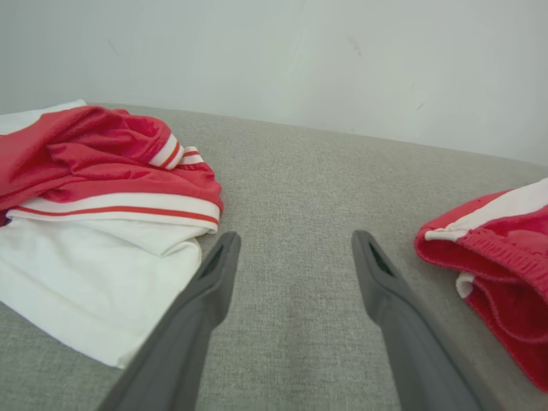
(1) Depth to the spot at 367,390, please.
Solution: 13.5 cm, roughly.
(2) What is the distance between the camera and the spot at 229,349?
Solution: Close to 14.3 cm.
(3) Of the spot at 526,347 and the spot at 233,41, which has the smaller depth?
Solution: The closer one is the spot at 526,347.
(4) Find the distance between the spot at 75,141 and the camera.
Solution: Estimated at 18.8 cm.
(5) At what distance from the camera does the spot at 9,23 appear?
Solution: Its depth is about 46.9 cm.
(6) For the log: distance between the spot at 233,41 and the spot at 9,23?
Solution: Roughly 39.1 cm.
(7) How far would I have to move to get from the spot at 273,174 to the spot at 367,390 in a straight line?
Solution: Looks like 17.3 cm.
